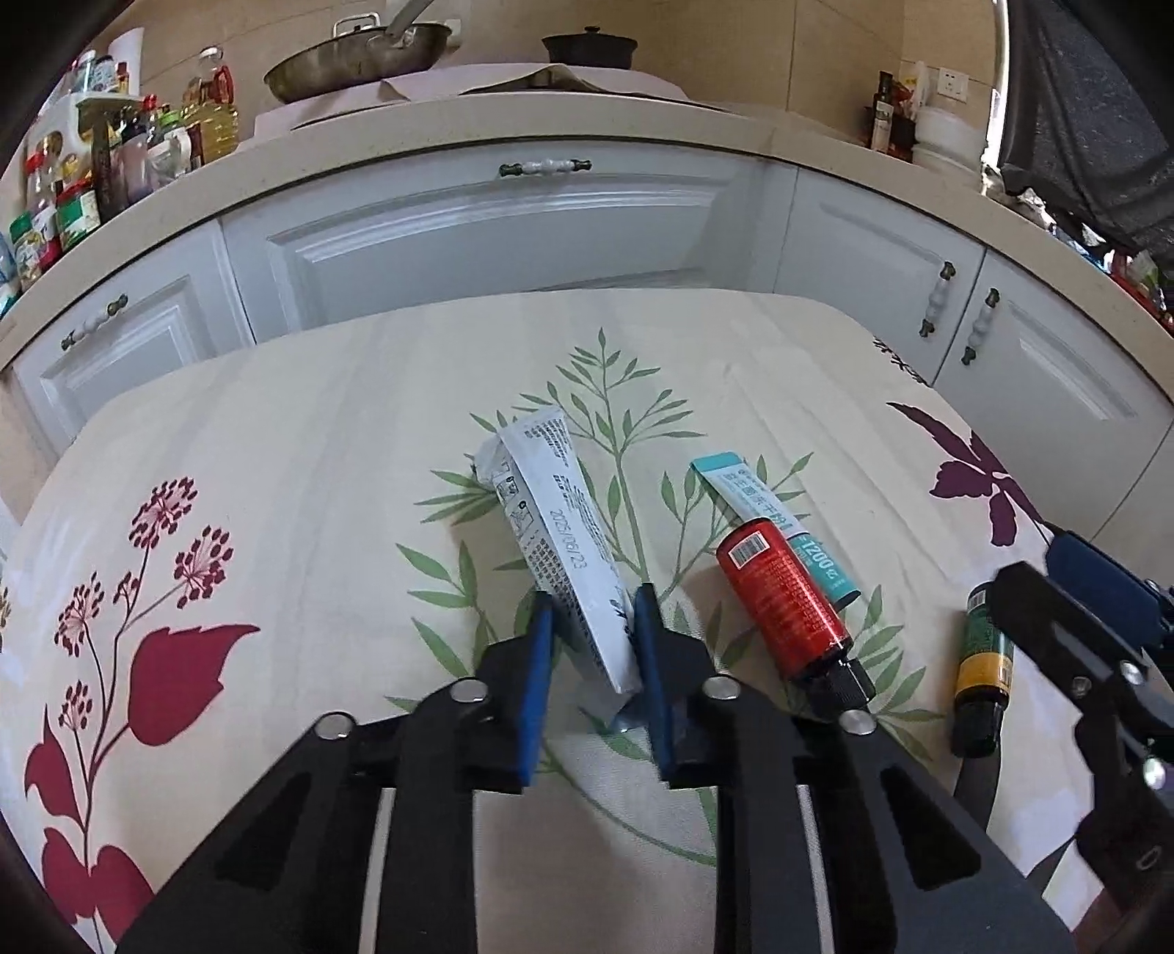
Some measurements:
If I put my fingers on the left side of the teal packet at [723, 472], from the camera's view, are they between the teal packet at [723, 472] and the white printed wrapper?
Answer: yes
With left and right reversed by mistake, which of the teal packet at [723, 472] or the white printed wrapper would be picked as 'the one on the right'?
Answer: the white printed wrapper
